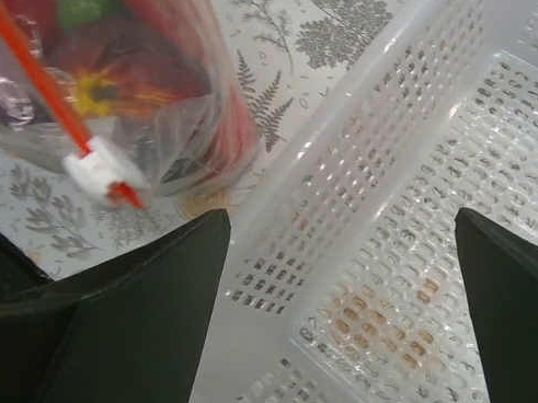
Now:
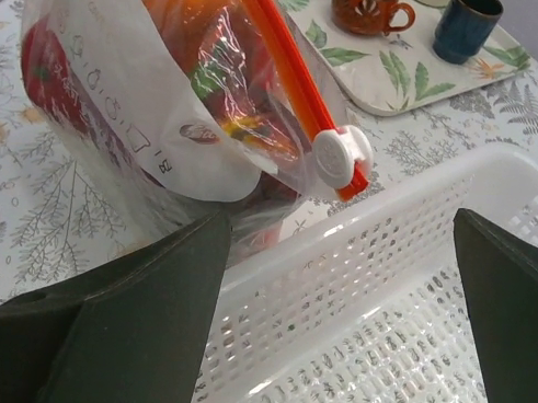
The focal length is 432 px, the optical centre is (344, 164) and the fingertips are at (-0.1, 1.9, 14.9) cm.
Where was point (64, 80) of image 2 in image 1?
out of view
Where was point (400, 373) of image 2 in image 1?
[470, 196]
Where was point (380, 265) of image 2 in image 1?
[420, 97]
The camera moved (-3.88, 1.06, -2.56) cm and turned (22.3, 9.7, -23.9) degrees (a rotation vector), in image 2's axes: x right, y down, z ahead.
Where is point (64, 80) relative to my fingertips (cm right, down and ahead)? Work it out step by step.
Same point in image 1: out of view, so can't triangulate
Depth by eye ≈ 19.1 cm
Right of the camera ≈ -12.6 cm
Down from the camera ≈ -3.8 cm
From the fingertips = (right, down, depth) - fingertips = (-12.6, -3.8, 19.1) - (-0.1, 1.9, 14.9) = (-12.5, -5.7, 4.2) cm
Between the fingers? no
